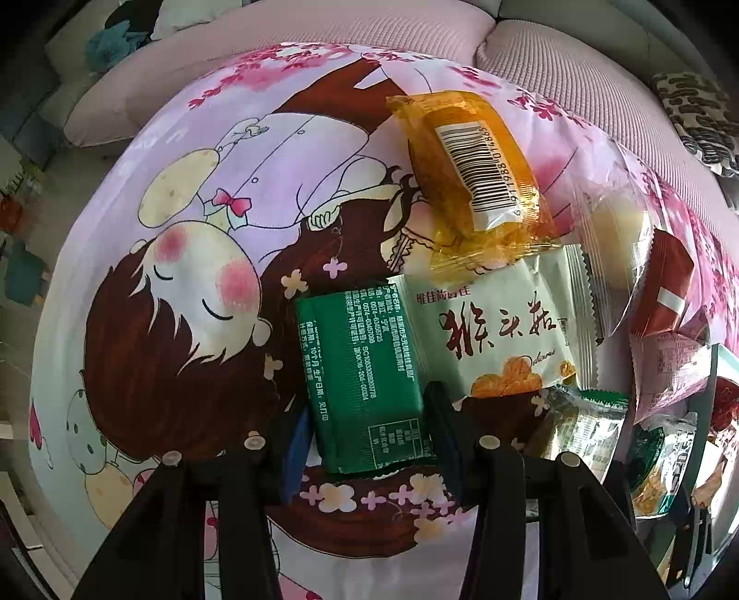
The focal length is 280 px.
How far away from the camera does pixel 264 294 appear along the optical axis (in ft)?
0.422

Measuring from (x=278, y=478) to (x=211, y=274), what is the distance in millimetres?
108

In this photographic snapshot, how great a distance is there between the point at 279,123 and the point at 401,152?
84mm

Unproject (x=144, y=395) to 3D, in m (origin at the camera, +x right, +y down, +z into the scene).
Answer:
(-0.121, 0.042, 0.114)

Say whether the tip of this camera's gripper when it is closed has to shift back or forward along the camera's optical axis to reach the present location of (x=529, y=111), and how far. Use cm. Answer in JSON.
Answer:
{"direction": "forward", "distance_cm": 3.1}

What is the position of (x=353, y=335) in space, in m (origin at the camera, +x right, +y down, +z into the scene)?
(-0.005, 0.006, 0.099)

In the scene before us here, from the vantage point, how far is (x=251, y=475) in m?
0.060

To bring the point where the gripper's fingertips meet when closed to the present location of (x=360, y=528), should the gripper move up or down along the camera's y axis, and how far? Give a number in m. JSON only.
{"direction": "down", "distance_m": 0.061}

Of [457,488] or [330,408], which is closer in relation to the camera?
[457,488]

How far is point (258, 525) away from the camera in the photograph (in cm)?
4.5

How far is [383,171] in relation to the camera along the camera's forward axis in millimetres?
138

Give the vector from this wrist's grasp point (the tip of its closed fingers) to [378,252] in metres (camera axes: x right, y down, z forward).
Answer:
(0.005, -0.065, 0.000)

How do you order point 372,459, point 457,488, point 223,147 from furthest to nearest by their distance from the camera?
point 223,147, point 372,459, point 457,488

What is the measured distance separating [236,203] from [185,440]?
0.419 feet

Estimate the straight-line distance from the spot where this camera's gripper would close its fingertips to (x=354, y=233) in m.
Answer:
0.076

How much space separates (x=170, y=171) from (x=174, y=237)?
0.063m

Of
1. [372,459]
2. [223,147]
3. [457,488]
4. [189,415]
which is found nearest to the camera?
[457,488]

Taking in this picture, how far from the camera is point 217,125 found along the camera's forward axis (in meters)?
0.153

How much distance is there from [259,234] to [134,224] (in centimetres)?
10.5

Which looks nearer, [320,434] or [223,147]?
[320,434]

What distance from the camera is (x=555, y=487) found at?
5.4 centimetres

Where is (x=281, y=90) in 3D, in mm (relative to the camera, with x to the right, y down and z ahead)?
(-67, -178, 162)

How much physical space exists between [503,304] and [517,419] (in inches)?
2.21

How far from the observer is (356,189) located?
5.33 inches

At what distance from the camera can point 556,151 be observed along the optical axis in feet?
0.491

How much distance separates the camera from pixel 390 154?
0.139m

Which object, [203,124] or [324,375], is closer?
[324,375]
